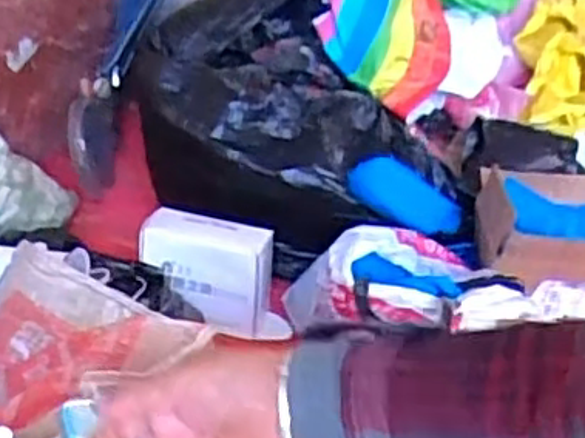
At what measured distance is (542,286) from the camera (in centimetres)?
130.5

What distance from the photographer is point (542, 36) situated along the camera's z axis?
1.681 metres

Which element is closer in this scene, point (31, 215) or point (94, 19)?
point (31, 215)

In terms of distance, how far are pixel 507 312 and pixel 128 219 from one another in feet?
2.492

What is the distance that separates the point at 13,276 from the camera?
1066 millimetres

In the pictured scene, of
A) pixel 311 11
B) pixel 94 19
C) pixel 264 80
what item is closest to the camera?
pixel 264 80

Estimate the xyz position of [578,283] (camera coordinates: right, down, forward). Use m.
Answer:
(0.384, 0.086, 1.295)

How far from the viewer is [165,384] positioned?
1.577ft

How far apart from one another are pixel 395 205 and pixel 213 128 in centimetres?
29.5

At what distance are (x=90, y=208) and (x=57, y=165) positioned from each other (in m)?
0.149

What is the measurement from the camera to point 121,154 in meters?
1.693

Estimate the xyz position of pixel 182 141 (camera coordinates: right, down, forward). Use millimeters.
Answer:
(-179, -127, 1466)

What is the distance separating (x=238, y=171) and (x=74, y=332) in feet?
1.404

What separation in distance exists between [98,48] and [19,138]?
0.984 feet

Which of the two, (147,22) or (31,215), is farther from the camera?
(147,22)

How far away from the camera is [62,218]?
1.542m

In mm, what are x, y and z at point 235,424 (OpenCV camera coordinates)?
(-30, 107, 474)

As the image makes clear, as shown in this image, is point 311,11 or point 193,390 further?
point 311,11

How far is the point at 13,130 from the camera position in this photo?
1576 mm

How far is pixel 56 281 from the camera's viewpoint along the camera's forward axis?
1.095 meters

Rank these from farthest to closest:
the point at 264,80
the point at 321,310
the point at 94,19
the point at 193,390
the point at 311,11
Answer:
the point at 94,19, the point at 311,11, the point at 264,80, the point at 321,310, the point at 193,390

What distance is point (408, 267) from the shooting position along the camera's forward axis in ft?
4.222

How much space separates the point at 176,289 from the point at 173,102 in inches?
11.50
